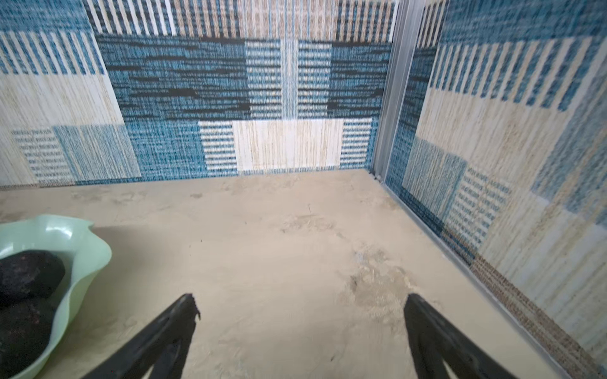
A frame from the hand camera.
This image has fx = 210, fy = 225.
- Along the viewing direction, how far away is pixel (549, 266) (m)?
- Somewhere near 0.241 meters.
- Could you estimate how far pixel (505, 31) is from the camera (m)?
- I'd estimate 0.264 meters.
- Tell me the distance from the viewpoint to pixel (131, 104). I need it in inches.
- Maybe 16.6 inches.
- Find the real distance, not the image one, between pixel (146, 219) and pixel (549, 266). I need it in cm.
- 54.4 centimeters or so.
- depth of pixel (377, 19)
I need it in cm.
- Roughly 42.4 centimeters from the viewpoint.
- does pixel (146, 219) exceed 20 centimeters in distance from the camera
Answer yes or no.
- yes
